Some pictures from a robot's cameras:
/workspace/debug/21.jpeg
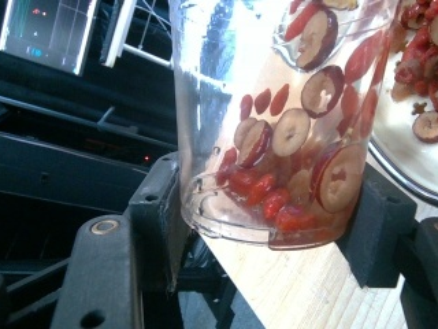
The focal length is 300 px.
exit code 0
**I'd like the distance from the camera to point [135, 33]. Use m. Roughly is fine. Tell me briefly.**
Looks like 1.8 meters.

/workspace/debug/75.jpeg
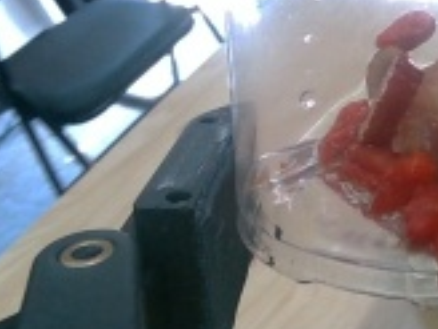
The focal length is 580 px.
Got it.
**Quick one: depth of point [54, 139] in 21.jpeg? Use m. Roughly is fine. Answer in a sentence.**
I'd say 1.5 meters.

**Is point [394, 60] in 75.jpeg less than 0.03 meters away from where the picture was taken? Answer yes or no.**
No.

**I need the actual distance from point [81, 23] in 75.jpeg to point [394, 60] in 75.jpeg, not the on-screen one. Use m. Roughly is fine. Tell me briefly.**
Somewhere around 1.4 meters.

